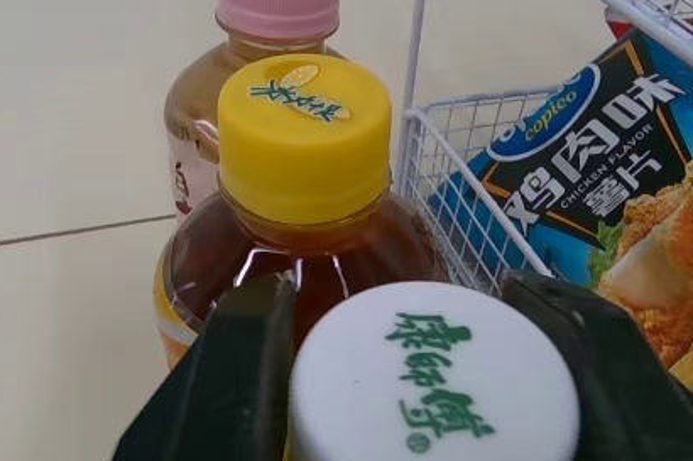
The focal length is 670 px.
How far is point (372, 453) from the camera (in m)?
0.064
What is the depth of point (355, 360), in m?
0.073
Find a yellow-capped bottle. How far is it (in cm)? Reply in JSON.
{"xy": [301, 203], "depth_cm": 10.6}
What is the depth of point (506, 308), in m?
0.080
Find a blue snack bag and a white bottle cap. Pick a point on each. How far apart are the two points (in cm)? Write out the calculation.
Blue snack bag: pixel (654, 195), depth ≈ 20.5 cm
White bottle cap: pixel (433, 406), depth ≈ 6.8 cm
Offset in the image plane ≈ 9.2 cm
Depth offset = 20.5 − 6.8 = 13.7 cm
Straight-line distance = √(offset in the image plane² + depth offset²) = √(9.2² + 13.7²) = 16.5 cm
